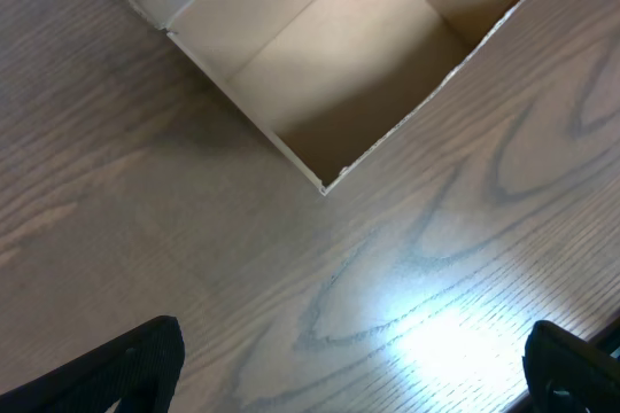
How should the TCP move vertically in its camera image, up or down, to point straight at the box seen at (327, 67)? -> up
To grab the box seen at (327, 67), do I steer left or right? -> left
